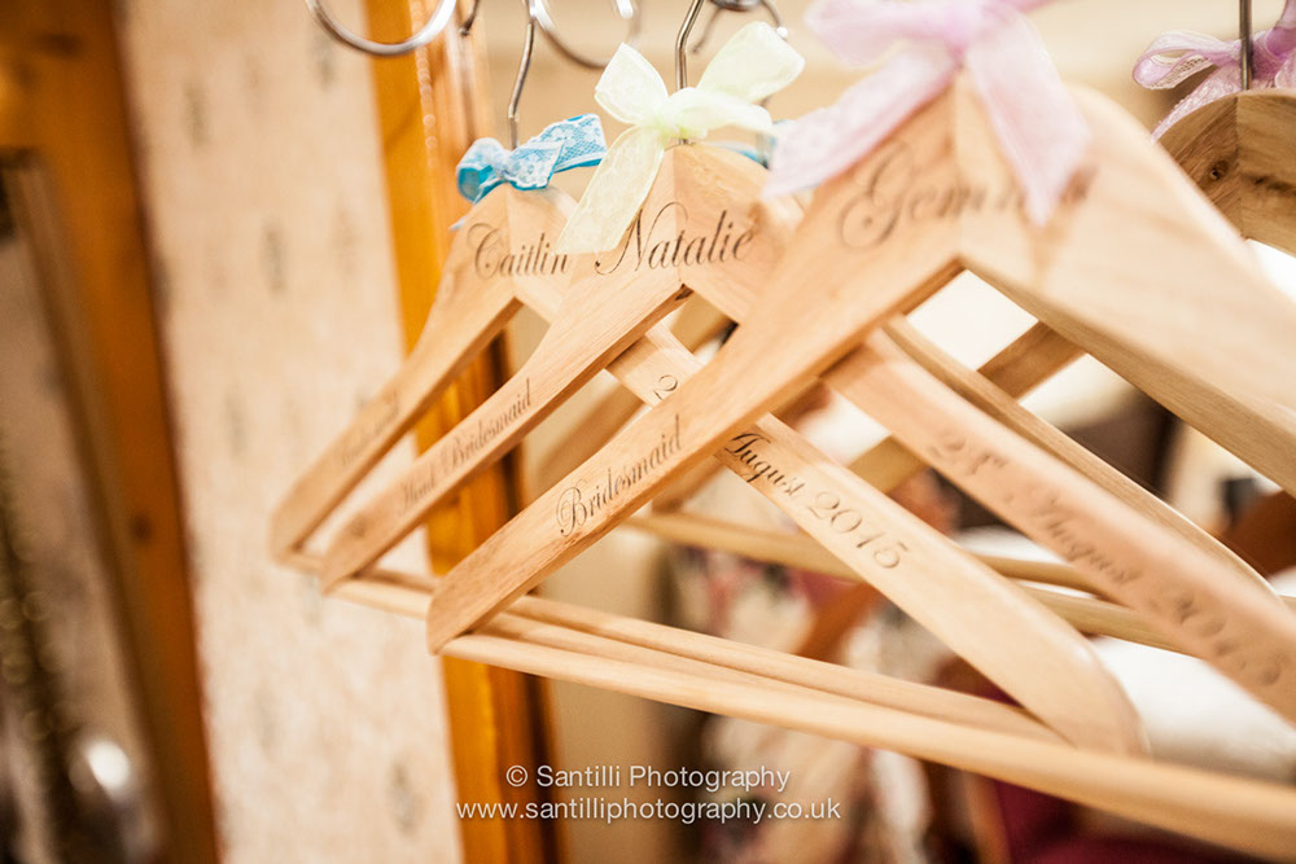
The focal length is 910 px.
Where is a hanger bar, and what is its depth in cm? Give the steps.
Position in the image: (732, 657)
Edges: (297, 558), (1054, 735)
Apparent size = √((1054 - 297)² + (735 - 558)²) = 777 px
Actual size ≈ 26.1 cm
Distance = focal length · actual size / apparent size = 910 · 26.1 / 777 = 30.6 cm
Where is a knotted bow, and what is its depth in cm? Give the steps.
Position in the image: (671, 123)
Edges: (555, 245), (773, 33)
Apparent size = √((773 - 555)² + (245 - 33)²) = 304 px
Actual size ≈ 10.0 cm
Distance = focal length · actual size / apparent size = 910 · 10.0 / 304 = 29.9 cm
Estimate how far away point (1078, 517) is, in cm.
24.3
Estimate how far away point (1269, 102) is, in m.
0.309
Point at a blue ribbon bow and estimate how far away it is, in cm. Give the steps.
Position in the image: (532, 157)
Edges: (455, 180), (601, 135)
Apparent size = √((601 - 455)² + (180 - 135)²) = 153 px
Actual size ≈ 5.8 cm
Distance = focal length · actual size / apparent size = 910 · 5.8 / 153 = 34.5 cm
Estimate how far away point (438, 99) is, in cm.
49.5
